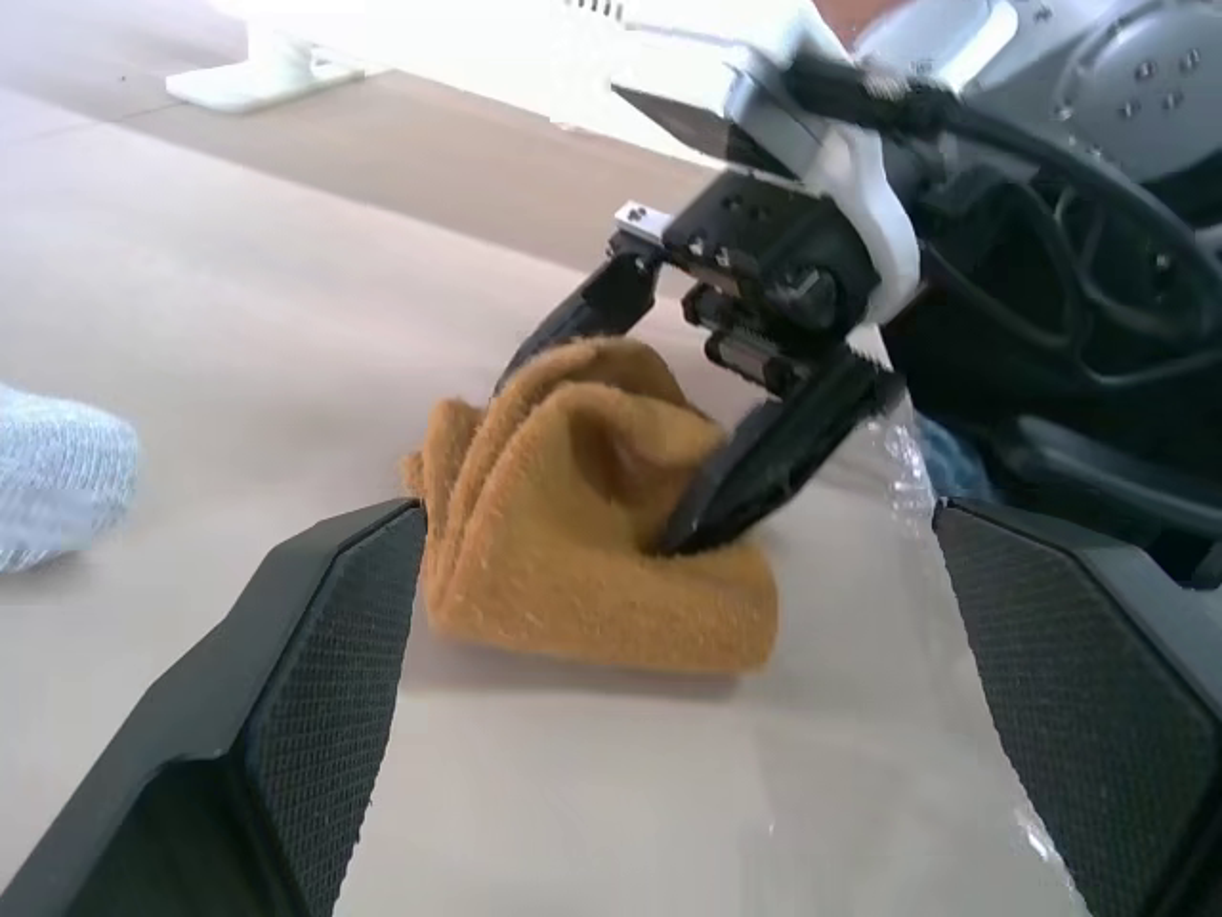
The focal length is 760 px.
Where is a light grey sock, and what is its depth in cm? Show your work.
Pixel: (69, 457)
Opposite edges: (69, 402), (69, 551)
Size in pixels = 551 - 402 = 149 px
Actual size: about 3.1 cm
Distance from the camera = focal length * actual size / size in pixels = 760 * 3.1 / 149 = 15.8 cm
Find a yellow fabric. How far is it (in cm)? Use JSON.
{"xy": [548, 488], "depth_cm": 16.4}
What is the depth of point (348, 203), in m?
0.340
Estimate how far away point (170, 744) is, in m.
0.057
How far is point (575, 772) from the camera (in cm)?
14.4
